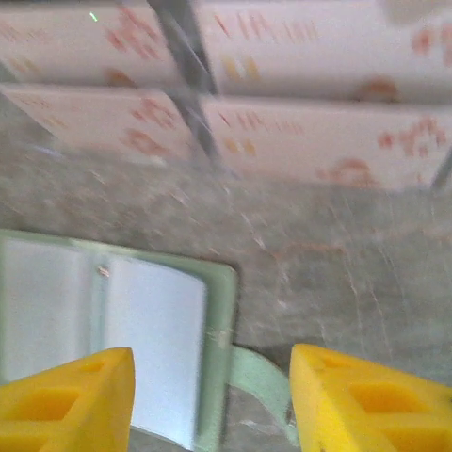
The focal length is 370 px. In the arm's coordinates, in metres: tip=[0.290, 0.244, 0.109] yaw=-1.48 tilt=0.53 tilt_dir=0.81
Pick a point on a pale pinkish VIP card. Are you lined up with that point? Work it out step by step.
Pale pinkish VIP card: at (354, 145)
Spot straight below the gripper: (279, 284)
Error right in the image ≈ 0.033 m
Error up in the image ≈ 0.060 m
Image right, in the arm's axes = (cos(yaw), sin(yaw)) = (cos(-1.48), sin(-1.48)) = (0.091, -0.996)
Image up, in the arm's axes = (-sin(yaw), cos(yaw)) = (0.996, 0.091)
Move = error right × image right + error up × image up = 0.033 × (0.091, -0.996) + 0.060 × (0.996, 0.091) = (0.063, -0.027) m
New position = tip + move = (0.290, 0.244) + (0.063, -0.027) = (0.353, 0.217) m
Length of the move = √(0.063² + (-0.027)²) = 0.069 m
Lined up (within 0.02 m)? 0.069 ≥ 0.02, so no
